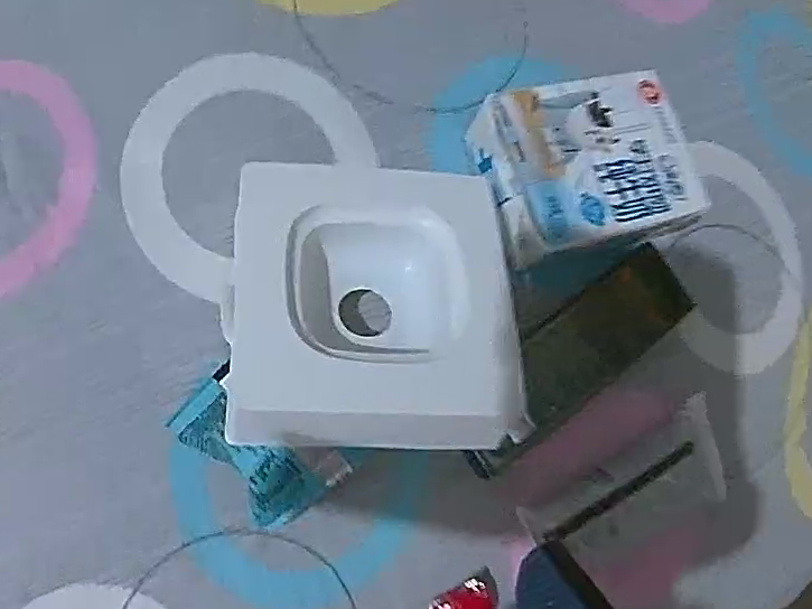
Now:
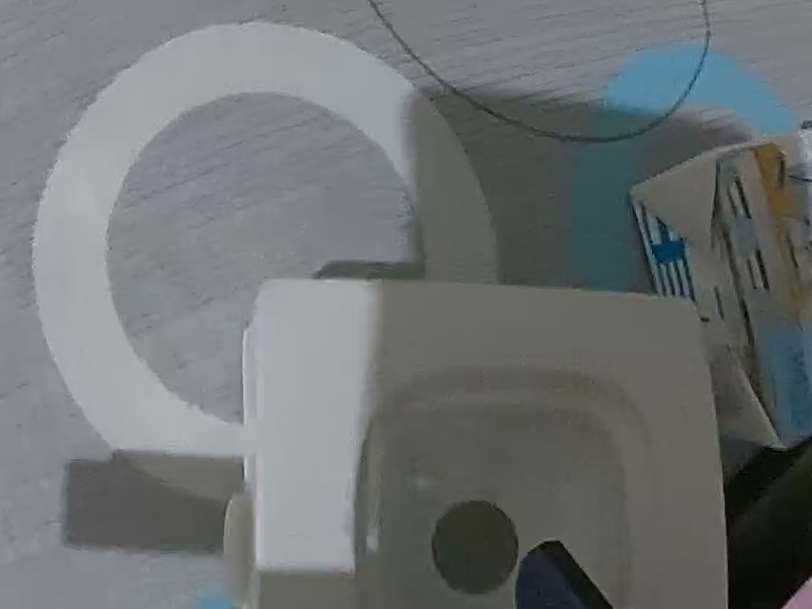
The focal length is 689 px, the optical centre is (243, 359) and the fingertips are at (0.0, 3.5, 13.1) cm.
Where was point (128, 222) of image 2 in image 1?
[173, 158]
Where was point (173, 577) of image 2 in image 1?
[192, 348]
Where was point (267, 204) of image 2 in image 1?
[250, 148]
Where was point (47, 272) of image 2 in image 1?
[127, 184]
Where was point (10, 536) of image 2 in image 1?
[95, 327]
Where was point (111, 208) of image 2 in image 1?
[163, 151]
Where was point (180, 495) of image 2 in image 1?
[199, 299]
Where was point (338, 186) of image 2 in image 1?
[289, 138]
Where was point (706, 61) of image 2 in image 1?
[523, 61]
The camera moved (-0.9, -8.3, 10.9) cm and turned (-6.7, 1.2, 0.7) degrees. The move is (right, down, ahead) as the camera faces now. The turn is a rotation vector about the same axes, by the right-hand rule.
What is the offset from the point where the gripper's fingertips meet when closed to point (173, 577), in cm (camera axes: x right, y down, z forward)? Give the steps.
Same point in image 1: (192, 348)
Lens distortion: small
Without the rotation = (192, 348) rotated by (6.7, -1.2, -0.7) degrees = (176, 268)
Parallax in y = 268 - 577 = -309 px
Pixels from centre = 268 - 359 = -91 px
Depth = (focal length · move down - pixels from centre · move ahead) / parallax = (689 · (-8.3) - (-91) · 10.9) / (-309) = (-5718.7 - (-991.9)) / (-309) = -4726.8 / (-309) = 15.3 cm
Right of the camera ≈ -1.6 cm
Down from the camera ≈ 5.0 cm
Offset = (right, down, depth) - fingertips = (-1.6, 5.0, 15.3) - (0.0, 3.5, 13.1) = (-1.6, 1.5, 2.2) cm
Would the fingertips close on that exact spot? no
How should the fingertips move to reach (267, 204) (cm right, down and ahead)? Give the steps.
Same point in image 1: (250, 148)
Lens distortion: too large to triangulate
Depth ≈ 14.7 cm
Right of the camera = (x - centre x) · depth / focal length = (267 - 243) · 14.7 / 689 = 0.5 cm
Down from the camera = (y - centre y) · depth / focal length = (204 - 359) · 14.7 / 689 = -3.3 cm
Offset = (right, down, depth) - fingertips = (0.5, -3.3, 14.7) - (0.0, 3.5, 13.1) = (0.5, -6.8, 1.6) cm
Would the fingertips close on that exact spot? no
